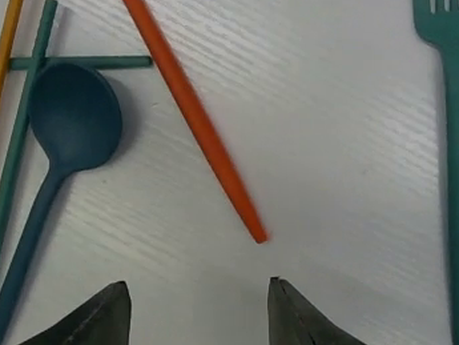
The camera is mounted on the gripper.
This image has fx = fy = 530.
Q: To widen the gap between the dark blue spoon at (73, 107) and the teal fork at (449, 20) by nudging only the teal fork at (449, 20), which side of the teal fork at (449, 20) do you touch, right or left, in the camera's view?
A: Left
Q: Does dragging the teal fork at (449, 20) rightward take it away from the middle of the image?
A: Yes
